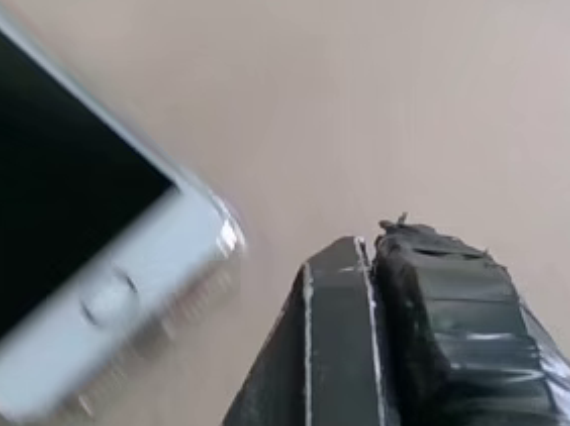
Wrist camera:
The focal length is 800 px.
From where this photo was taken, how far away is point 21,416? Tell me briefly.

The depth is 14.8 cm.

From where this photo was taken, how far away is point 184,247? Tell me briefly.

The depth is 16.1 cm.

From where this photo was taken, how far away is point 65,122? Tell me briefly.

The depth is 17.6 cm.

